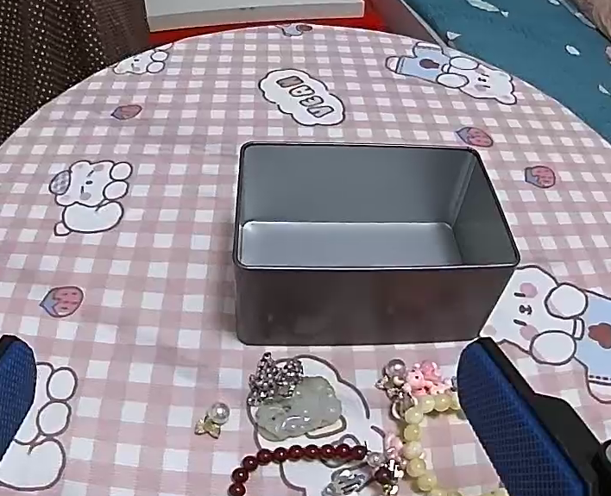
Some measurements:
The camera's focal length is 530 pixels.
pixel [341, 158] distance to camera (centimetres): 31.3
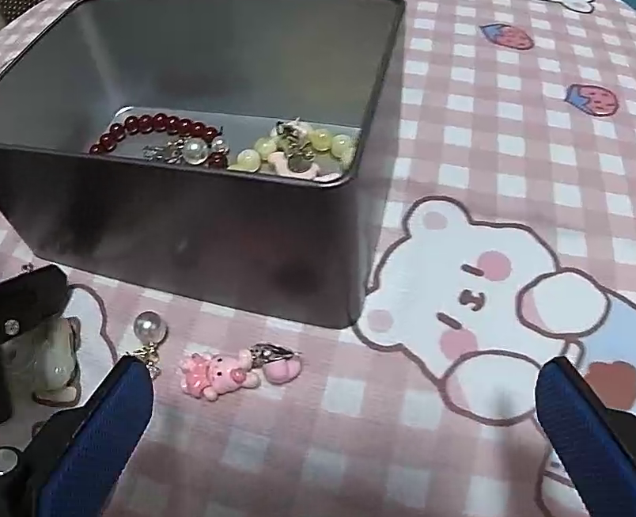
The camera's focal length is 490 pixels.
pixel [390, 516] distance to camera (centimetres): 12.4
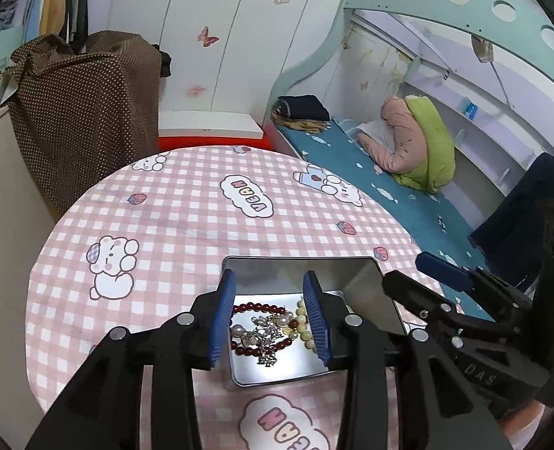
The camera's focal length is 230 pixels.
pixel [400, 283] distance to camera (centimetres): 12.9
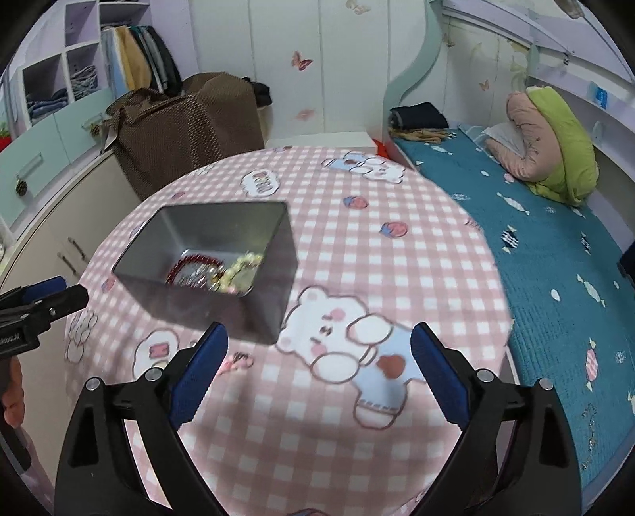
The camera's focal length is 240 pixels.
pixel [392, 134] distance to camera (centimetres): 124.0
